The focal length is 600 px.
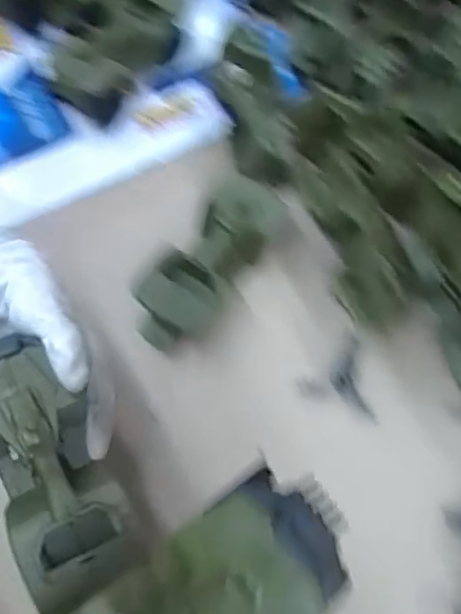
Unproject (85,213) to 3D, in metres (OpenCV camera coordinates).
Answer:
(-0.154, -0.099, 0.651)

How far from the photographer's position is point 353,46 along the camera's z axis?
0.661 metres

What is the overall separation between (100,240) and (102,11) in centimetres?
25.5

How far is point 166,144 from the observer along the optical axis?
67.4 centimetres

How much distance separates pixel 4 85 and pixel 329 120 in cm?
37.3

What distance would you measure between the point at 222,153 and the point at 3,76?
0.899ft

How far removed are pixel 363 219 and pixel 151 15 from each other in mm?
327

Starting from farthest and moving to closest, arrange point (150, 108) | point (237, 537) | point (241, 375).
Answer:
point (150, 108) > point (241, 375) > point (237, 537)

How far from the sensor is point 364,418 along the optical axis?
1.843 ft

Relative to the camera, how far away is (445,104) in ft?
1.827

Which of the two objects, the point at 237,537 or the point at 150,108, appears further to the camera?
the point at 150,108

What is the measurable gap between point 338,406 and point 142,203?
0.299 m

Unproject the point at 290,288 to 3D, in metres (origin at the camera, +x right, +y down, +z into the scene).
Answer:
(0.061, -0.017, 0.605)

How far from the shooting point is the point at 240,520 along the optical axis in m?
0.298

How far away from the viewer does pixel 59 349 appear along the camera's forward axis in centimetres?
39.1

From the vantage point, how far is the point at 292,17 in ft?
2.393

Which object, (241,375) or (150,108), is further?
(150,108)

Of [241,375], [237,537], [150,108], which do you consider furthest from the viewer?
[150,108]

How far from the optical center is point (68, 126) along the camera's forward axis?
0.682 m

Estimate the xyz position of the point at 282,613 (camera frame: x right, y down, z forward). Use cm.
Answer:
(2.5, 14.9, 28.9)

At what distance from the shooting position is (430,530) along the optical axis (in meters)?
0.538

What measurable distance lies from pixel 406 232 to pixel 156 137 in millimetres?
291
